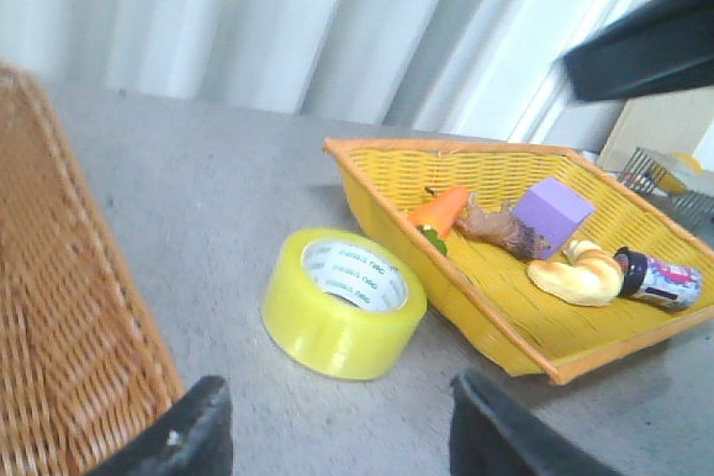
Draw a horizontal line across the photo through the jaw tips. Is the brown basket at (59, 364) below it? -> No.
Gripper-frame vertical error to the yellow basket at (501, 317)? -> 108 mm down.
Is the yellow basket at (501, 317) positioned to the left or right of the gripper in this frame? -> Right.
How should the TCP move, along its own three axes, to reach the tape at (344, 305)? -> 6 mm right, 83 mm down, 256 mm forward.
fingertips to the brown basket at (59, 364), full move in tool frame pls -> 137 mm left, 78 mm down, 173 mm forward.
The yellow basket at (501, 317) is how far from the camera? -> 427 mm.
